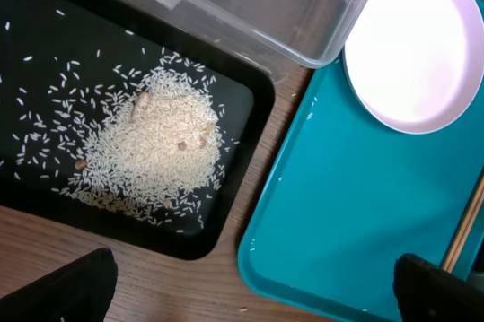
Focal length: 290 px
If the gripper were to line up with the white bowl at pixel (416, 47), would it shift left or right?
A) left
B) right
B)
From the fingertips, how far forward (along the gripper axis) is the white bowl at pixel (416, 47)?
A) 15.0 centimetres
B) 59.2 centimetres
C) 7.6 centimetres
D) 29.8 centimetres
D)
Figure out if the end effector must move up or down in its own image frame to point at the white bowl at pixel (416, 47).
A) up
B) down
A)
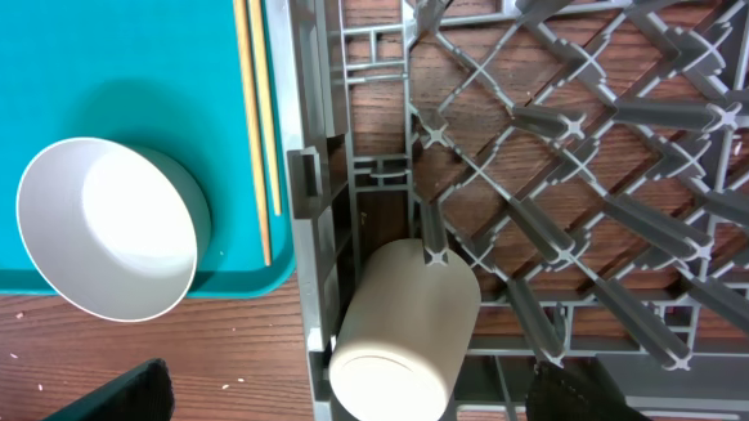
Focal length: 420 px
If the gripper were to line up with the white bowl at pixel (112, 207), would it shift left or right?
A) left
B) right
A)
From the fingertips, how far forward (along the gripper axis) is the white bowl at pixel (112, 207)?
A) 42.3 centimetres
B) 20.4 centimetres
B)
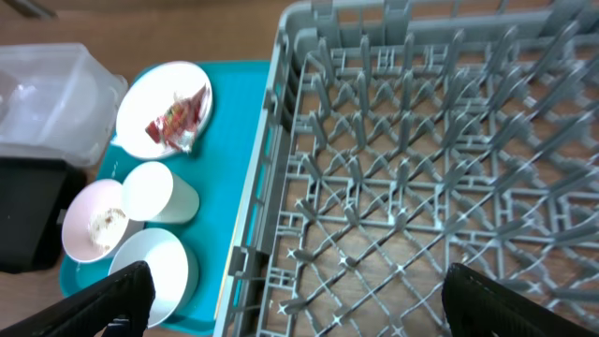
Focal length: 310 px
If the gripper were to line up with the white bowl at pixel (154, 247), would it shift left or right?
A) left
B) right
A)
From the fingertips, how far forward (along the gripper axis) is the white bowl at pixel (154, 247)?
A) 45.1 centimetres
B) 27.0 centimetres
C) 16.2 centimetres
B)
